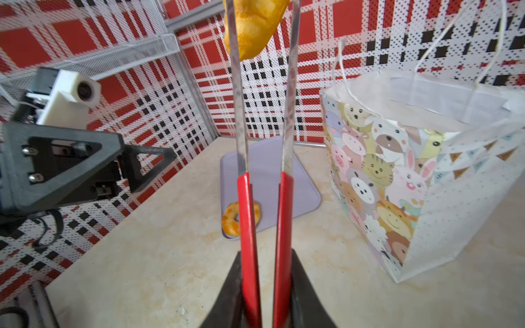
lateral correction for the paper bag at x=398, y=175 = Right
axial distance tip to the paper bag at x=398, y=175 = 129 millimetres
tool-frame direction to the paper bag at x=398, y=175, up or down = Down
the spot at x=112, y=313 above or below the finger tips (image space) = Below
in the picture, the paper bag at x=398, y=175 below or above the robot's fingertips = Above
